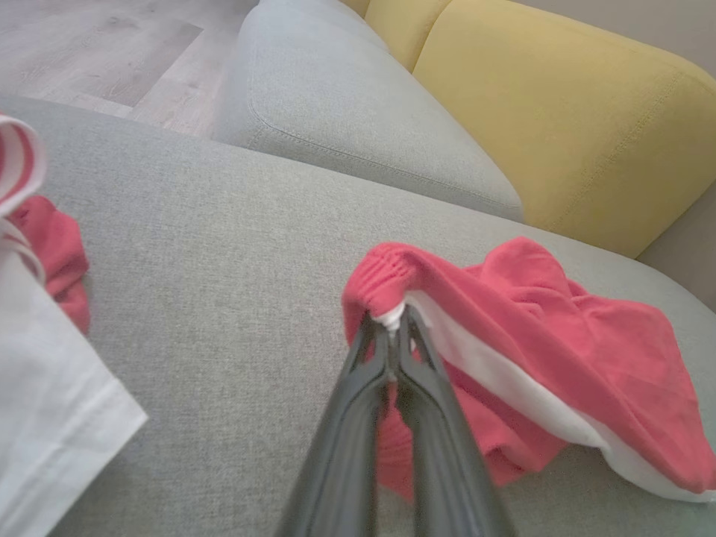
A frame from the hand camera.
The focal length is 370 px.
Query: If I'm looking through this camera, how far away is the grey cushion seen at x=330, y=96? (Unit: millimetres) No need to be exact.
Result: approx. 629 mm
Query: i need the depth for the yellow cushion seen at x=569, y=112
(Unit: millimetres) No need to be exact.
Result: approx. 711 mm
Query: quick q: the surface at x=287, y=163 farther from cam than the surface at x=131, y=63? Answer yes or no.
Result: no
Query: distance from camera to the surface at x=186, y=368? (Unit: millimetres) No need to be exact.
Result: approx. 163 mm
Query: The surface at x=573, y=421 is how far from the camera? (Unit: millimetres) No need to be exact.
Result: approx. 134 mm
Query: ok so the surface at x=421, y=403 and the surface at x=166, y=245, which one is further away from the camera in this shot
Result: the surface at x=166, y=245
